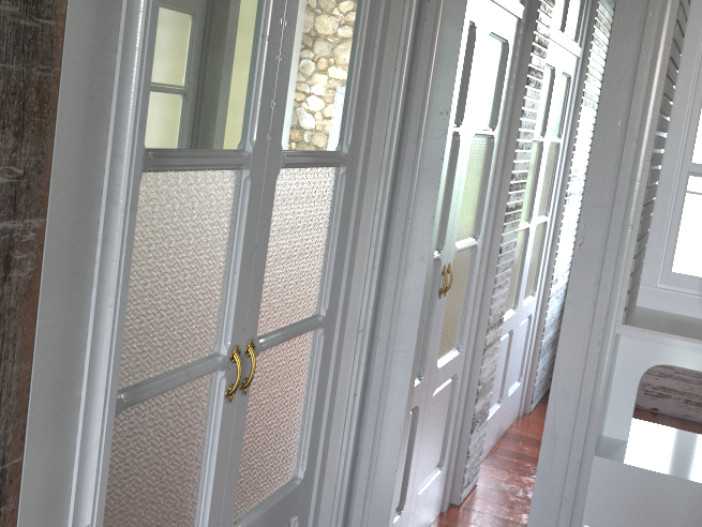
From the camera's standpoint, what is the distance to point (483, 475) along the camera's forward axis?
4585 mm

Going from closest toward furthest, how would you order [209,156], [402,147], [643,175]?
[209,156] < [643,175] < [402,147]

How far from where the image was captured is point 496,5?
3.38 meters

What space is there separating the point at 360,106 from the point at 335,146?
14 centimetres

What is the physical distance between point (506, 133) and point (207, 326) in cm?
229

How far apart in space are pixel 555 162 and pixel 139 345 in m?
3.95

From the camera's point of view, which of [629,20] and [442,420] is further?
[442,420]

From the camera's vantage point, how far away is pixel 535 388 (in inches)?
222

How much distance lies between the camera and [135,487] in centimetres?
173

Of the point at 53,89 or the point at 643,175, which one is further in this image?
the point at 643,175

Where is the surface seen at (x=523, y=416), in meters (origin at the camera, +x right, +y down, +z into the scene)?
(1.01, 0.89, 5.60)

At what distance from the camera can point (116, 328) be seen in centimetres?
142

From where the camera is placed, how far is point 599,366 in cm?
242

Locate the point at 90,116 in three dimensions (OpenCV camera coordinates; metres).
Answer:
(-0.36, -0.20, 1.30)

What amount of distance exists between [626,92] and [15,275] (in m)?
1.63

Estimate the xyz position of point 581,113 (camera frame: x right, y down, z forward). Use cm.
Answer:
(132, -87, 542)

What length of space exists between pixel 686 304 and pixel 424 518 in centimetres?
161

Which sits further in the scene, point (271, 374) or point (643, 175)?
point (643, 175)

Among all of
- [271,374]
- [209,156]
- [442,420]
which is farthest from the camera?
[442,420]

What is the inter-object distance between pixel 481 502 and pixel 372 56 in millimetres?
2524

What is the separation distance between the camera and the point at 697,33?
101 inches

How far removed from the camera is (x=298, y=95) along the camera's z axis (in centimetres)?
204

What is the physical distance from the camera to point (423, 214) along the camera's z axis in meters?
2.56
